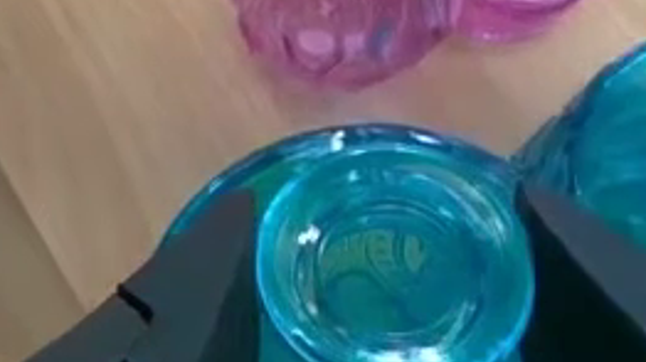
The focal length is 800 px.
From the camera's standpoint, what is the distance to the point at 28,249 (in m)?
0.23

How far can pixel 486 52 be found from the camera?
0.757ft

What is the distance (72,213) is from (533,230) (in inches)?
5.32

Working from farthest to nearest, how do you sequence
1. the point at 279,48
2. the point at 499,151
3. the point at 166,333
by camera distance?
the point at 499,151 → the point at 279,48 → the point at 166,333

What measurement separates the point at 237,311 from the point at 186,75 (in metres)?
0.14

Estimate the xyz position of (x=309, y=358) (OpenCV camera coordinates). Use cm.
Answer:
(-0.2, 1.9, 9.1)

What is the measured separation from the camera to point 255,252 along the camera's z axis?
0.09 metres

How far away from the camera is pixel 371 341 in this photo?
0.09 meters

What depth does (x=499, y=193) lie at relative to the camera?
99mm

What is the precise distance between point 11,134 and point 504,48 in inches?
5.44

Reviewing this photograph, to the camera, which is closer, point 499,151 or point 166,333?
point 166,333

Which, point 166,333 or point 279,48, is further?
point 279,48

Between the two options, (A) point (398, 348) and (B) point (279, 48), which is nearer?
(A) point (398, 348)

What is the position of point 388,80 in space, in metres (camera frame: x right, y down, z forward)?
(0.018, -0.028, 0.222)

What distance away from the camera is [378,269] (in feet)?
0.32

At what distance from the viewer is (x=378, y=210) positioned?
0.10 metres

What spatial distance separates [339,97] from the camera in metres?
0.22

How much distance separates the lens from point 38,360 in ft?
0.21

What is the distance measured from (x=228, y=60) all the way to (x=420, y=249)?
0.432 ft

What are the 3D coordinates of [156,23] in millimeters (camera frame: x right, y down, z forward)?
(-46, -44, 217)

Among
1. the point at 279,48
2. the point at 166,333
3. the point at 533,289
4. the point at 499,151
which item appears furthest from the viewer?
the point at 499,151

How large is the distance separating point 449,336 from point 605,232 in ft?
0.07

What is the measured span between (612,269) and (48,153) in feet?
0.51
